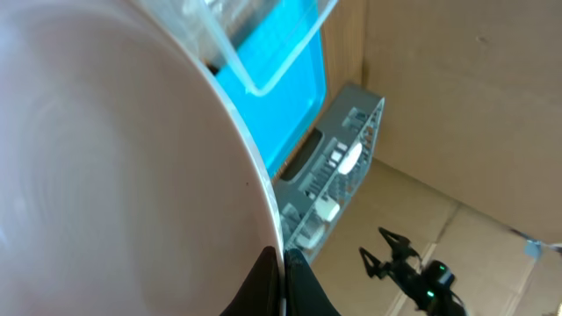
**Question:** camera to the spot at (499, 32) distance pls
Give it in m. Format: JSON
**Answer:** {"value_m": 0.484}

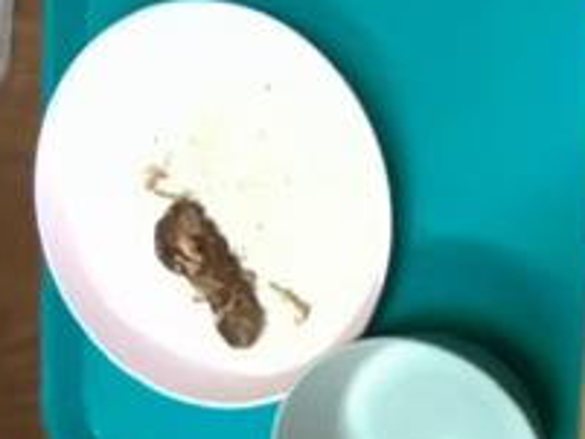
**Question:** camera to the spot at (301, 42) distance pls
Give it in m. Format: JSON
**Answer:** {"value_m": 0.403}

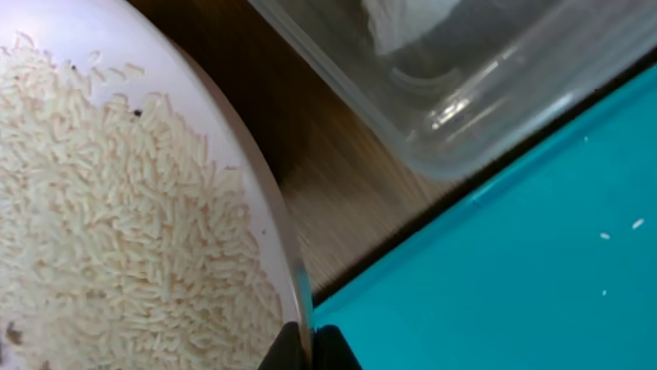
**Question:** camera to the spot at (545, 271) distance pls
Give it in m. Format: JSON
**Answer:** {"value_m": 0.265}

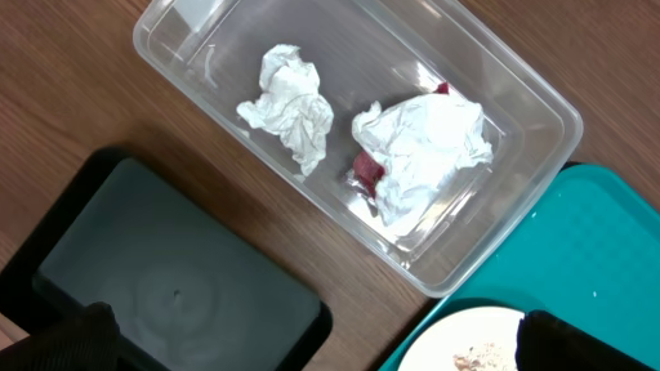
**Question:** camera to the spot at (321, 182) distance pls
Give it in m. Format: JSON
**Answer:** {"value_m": 0.414}

